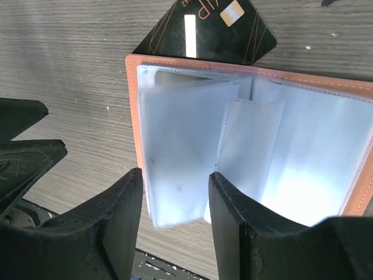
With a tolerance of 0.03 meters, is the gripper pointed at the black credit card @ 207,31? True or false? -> false
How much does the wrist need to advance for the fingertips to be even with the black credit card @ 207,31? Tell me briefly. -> Around 0.063 meters to go.
